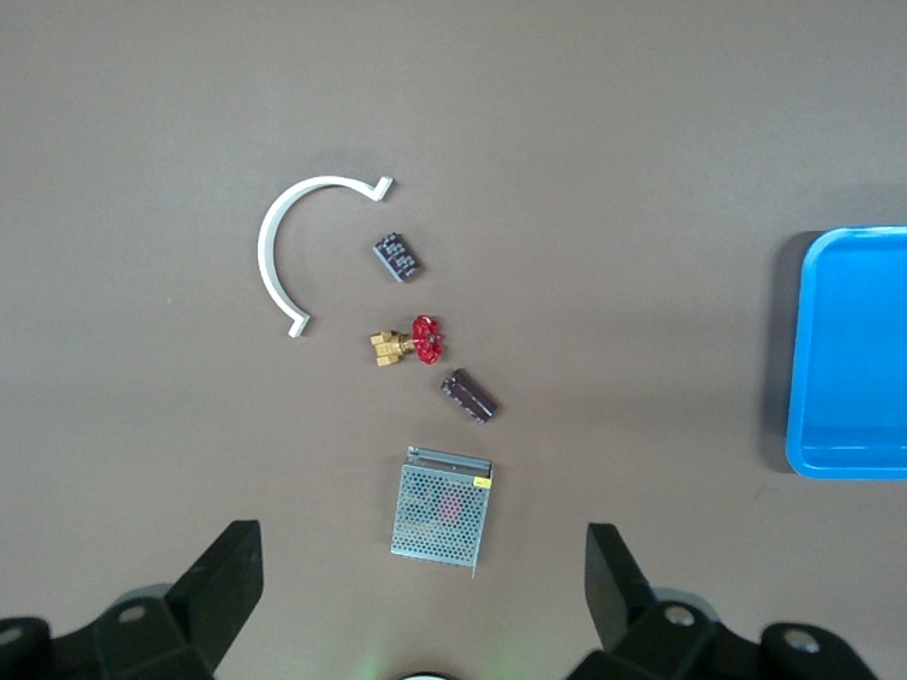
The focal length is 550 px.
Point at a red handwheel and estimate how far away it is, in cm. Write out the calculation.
Pixel: (427, 336)
Opposite edges: (424, 314), (430, 364)
Size in the image = sqrt((430 - 424)^2 + (364 - 314)^2) = 50 px
Real size: about 5.2 cm
Depth = focal length * real size / size in the image = 550 * 5.2 / 50 = 57.2 cm
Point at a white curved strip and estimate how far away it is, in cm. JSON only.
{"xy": [376, 191], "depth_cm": 56.1}
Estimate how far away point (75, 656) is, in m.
0.10
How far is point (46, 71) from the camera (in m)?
0.58
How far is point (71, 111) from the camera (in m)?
0.59
